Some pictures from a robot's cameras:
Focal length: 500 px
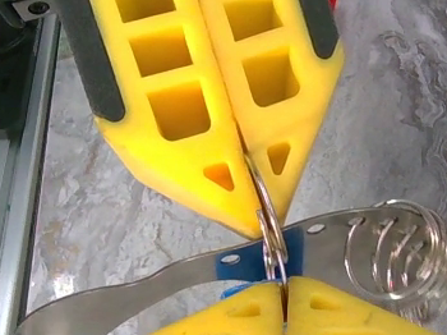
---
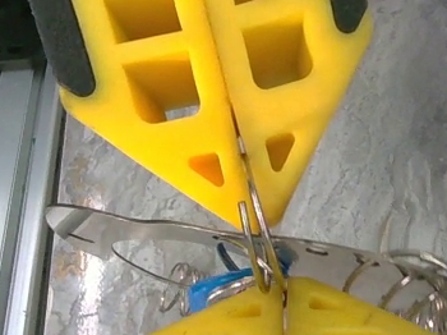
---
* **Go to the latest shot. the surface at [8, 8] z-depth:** 0.355 metres.
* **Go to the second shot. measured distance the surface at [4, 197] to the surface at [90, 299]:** 0.083 metres.
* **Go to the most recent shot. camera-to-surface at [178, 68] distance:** 0.083 metres.
